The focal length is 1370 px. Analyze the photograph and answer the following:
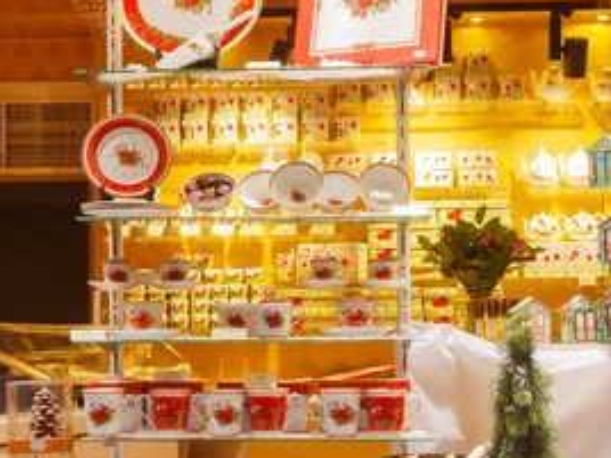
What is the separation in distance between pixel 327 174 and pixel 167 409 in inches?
27.2

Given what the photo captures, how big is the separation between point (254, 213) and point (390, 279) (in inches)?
14.7

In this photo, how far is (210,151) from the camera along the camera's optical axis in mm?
6617

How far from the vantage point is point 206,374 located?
14.7 feet

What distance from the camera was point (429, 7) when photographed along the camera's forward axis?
3.27 metres

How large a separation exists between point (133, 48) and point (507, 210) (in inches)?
124

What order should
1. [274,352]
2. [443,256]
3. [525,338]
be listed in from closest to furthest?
[525,338]
[443,256]
[274,352]

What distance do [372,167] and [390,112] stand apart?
337 centimetres

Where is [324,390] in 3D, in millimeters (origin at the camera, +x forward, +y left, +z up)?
(3254, -46, -384)

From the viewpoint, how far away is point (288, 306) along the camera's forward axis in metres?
3.38

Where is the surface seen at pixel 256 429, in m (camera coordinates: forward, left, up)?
(3.28, 0.12, -0.48)

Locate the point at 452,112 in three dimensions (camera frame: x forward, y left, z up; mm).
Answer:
(6893, -734, 581)

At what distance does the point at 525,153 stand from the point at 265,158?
1.31 m

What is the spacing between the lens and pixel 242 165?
22.2 ft

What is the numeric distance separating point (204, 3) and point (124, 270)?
0.71m

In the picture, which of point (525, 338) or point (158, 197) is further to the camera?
point (158, 197)

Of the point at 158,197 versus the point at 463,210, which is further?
the point at 463,210

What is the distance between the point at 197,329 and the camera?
3436mm

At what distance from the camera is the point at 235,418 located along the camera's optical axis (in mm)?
3261

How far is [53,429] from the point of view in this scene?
10.2ft

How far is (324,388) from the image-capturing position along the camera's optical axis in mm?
3256

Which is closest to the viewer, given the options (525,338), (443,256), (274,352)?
(525,338)
